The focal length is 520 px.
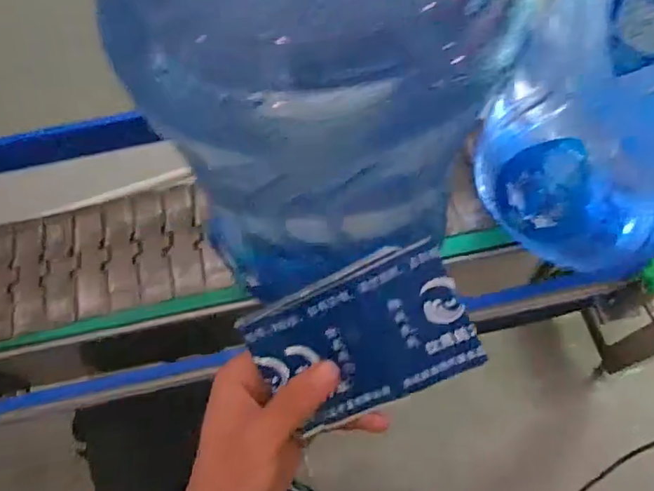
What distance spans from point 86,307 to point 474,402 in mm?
888

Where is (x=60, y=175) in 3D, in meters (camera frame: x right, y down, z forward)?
(-0.438, -0.116, 0.842)

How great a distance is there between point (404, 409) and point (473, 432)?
15.7cm

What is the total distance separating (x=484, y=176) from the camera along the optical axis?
611mm

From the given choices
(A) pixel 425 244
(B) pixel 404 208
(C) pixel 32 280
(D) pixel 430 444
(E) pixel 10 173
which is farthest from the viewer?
(D) pixel 430 444

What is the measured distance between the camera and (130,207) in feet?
2.186

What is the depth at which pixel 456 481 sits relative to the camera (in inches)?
45.86

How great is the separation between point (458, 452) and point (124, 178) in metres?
0.916

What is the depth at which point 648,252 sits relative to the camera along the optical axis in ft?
1.758

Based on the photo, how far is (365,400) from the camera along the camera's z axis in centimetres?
30.3

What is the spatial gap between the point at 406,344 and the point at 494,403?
3.304 feet

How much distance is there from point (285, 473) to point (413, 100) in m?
0.249

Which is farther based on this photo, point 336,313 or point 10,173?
point 10,173

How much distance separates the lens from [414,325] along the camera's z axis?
11.55 inches

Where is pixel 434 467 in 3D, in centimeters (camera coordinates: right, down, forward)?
(23.9, 49.3, 117.7)

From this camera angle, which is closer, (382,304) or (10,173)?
(382,304)

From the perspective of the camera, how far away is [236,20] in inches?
12.32

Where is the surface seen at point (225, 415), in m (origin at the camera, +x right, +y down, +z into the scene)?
(-0.058, 0.096, 0.295)

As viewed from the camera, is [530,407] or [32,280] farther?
[530,407]

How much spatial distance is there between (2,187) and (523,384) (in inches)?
43.84

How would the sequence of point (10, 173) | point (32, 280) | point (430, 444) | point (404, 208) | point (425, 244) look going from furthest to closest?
point (430, 444) → point (10, 173) → point (32, 280) → point (404, 208) → point (425, 244)

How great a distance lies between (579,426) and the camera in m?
1.222

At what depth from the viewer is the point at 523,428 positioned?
47.34 inches
